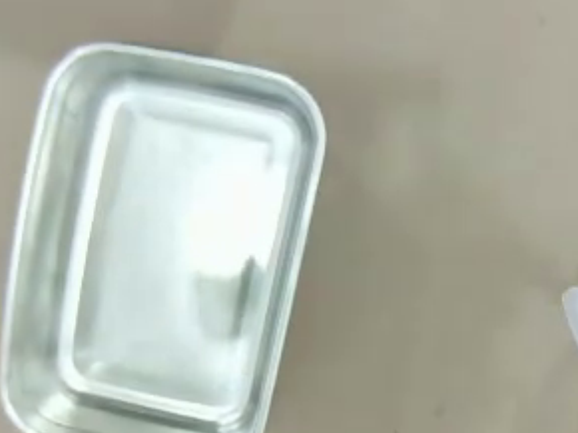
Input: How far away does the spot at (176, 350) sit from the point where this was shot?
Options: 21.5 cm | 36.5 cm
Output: 36.5 cm
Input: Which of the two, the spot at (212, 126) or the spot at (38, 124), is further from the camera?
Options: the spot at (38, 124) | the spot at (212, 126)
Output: the spot at (212, 126)
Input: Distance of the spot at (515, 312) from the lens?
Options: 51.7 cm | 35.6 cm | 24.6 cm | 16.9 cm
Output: 35.6 cm
